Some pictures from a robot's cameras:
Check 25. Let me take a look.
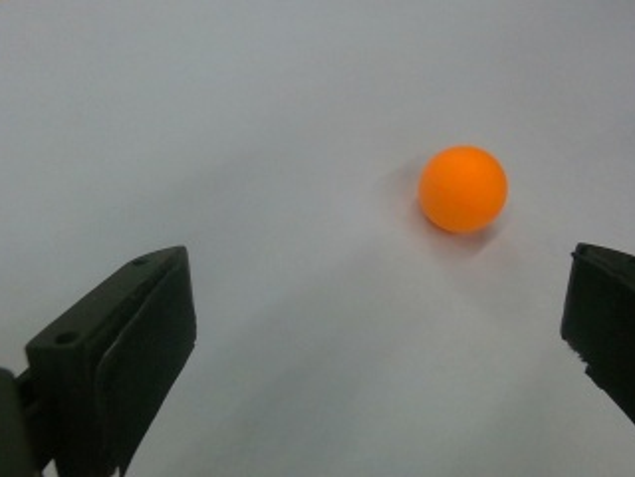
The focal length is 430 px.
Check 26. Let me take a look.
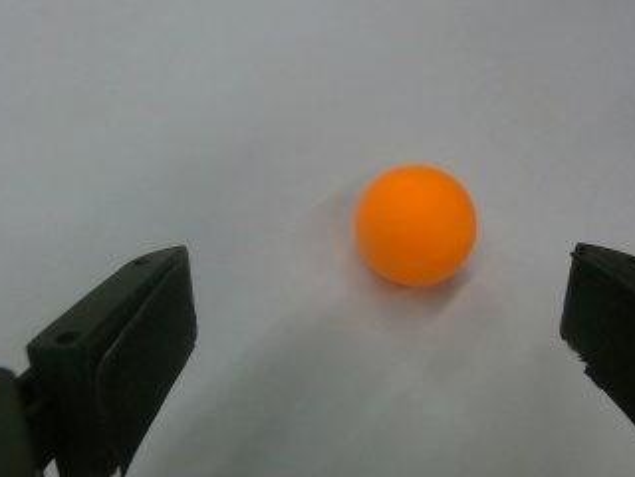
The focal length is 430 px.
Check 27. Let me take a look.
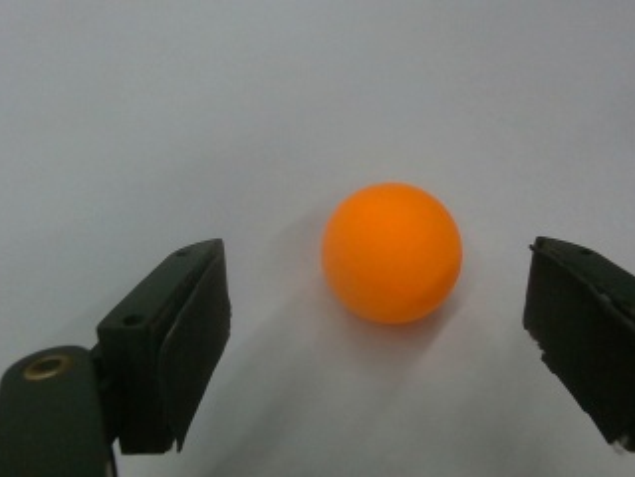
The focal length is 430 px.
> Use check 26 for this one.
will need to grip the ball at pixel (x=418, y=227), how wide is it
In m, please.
0.038
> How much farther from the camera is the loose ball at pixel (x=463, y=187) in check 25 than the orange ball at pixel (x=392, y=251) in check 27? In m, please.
0.077
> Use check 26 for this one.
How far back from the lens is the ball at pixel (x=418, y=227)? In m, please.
0.128
